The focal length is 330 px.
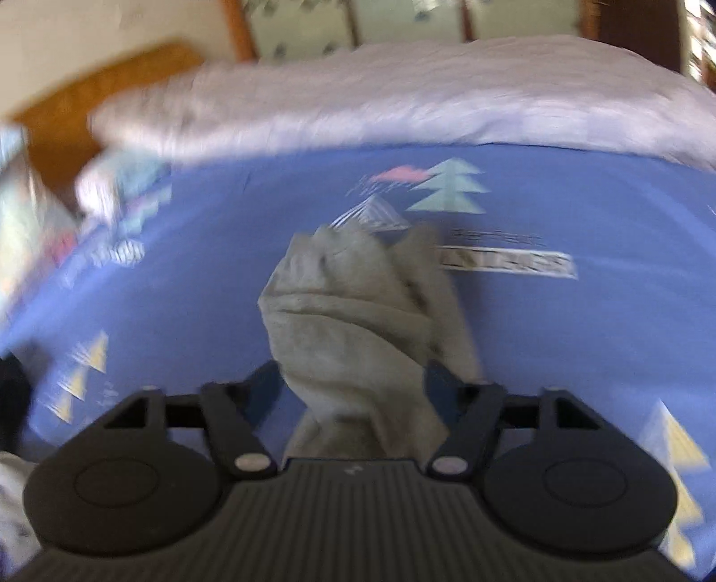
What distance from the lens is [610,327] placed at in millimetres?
156

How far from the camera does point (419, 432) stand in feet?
0.422

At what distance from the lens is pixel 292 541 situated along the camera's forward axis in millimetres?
38

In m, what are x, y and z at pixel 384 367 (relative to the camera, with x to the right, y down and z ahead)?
(0.014, 0.033, 0.144)

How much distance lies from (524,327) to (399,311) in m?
0.077

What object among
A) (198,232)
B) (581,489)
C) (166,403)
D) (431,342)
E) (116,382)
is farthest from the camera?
(198,232)

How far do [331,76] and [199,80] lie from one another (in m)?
0.581

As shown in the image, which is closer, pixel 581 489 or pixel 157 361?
pixel 581 489

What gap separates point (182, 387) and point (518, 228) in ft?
0.895

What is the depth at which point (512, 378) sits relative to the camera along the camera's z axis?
0.513ft

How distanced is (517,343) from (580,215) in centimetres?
14.7

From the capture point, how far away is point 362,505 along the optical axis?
0.153 ft

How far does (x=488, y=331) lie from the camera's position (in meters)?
0.180

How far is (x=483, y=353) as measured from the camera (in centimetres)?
17.1

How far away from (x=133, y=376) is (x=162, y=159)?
63.5 centimetres

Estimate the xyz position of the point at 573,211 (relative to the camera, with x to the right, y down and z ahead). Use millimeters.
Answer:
(187, -68, 233)

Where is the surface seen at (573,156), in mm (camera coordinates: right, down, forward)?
(249, -153, 296)

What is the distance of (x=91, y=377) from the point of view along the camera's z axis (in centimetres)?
22.6

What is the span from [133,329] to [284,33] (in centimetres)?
201.6

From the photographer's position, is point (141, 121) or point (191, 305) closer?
point (191, 305)

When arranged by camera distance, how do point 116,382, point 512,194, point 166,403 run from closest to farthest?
point 166,403
point 116,382
point 512,194

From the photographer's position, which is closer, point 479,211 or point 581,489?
point 581,489

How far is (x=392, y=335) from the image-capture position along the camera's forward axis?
15.8cm
